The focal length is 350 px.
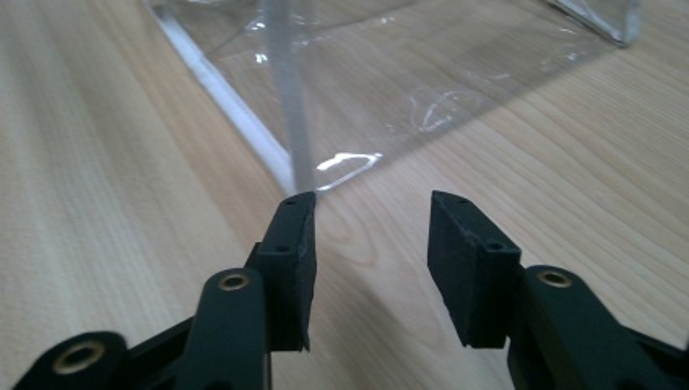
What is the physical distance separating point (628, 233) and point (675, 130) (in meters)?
0.08

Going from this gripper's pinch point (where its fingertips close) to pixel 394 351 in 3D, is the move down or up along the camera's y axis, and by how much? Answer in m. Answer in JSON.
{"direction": "down", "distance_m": 0.048}

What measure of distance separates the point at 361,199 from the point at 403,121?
5.4 centimetres

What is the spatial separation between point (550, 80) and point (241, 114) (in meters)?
0.18

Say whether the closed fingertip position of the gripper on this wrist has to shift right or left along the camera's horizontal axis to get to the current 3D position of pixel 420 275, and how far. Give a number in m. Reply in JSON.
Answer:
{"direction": "right", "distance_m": 0.021}

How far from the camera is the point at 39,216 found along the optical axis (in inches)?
5.62

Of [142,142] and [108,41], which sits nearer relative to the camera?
[142,142]

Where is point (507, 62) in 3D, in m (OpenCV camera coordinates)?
(0.101, -0.082, 0.217)

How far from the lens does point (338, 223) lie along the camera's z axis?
14.9 centimetres

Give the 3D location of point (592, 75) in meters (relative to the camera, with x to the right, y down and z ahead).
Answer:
(0.152, -0.073, 0.214)

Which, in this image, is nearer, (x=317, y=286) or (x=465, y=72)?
(x=317, y=286)

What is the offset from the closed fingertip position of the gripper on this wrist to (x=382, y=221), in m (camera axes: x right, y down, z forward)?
(0.008, 0.005, 0.038)

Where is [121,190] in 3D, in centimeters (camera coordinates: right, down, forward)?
(-9.6, -0.2, 15.2)

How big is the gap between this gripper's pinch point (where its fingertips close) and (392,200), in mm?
47

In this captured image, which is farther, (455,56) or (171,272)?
(455,56)

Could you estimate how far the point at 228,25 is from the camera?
0.22m

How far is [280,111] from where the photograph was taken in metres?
0.18

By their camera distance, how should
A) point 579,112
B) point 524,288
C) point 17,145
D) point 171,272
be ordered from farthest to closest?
point 579,112, point 17,145, point 171,272, point 524,288

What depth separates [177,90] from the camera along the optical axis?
18.8cm

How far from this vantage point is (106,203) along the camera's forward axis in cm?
14.8

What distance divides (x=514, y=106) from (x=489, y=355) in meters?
0.13

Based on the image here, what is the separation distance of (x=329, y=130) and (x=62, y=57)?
15.8cm

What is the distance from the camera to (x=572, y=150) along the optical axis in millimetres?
178

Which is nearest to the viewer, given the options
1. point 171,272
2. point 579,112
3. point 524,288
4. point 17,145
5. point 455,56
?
point 524,288

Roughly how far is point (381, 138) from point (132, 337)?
13.1 centimetres

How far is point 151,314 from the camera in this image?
12.5cm

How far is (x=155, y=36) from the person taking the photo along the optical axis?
0.21 meters
